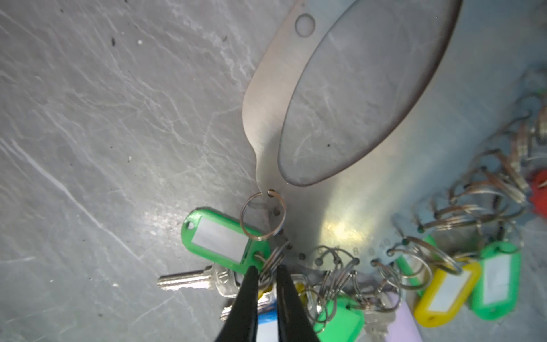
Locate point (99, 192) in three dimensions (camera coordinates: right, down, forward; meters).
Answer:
(-0.088, 0.013, 0.101)

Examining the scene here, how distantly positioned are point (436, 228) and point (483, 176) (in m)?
0.032

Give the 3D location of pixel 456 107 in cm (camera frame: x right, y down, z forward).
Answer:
(9.3, -2.7, 9.4)

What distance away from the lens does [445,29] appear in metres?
0.089

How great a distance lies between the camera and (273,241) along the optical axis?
0.343 feet

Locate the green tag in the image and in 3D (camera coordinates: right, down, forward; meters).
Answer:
(216, 236), at (-0.027, 0.035, 0.102)

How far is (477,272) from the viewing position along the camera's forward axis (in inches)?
3.92

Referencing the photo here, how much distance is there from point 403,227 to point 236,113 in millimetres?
106

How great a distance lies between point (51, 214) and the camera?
0.103m

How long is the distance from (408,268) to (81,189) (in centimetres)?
18.1

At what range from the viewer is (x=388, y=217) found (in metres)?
0.103

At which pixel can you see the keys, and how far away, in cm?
(183, 279), 10.9 cm

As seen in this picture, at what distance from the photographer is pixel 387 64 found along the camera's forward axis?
91 mm

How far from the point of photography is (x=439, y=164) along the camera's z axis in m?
0.099

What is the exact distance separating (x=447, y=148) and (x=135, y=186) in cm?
16.2

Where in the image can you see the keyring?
(266, 103)

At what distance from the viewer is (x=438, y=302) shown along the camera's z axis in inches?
4.13
